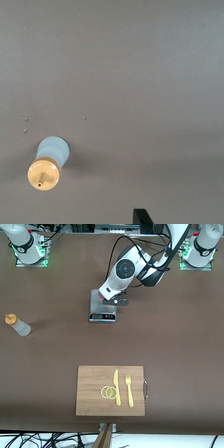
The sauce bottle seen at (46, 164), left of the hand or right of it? left
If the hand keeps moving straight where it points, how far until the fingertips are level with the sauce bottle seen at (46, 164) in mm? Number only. 245
